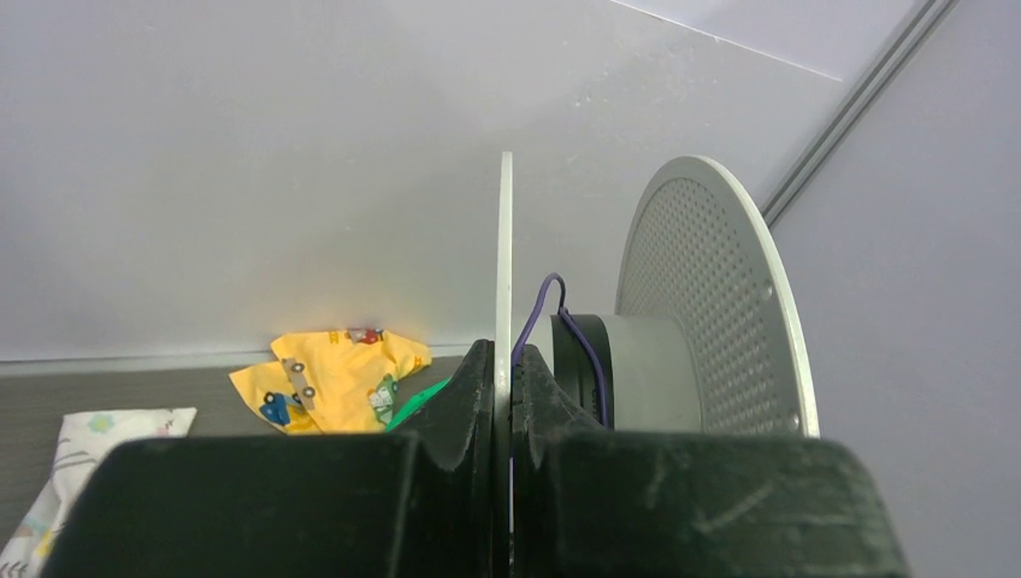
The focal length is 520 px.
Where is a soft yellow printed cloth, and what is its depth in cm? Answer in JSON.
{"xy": [320, 391], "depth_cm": 75.0}
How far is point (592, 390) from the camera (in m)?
0.168
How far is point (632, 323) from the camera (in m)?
0.185
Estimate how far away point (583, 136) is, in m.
0.699
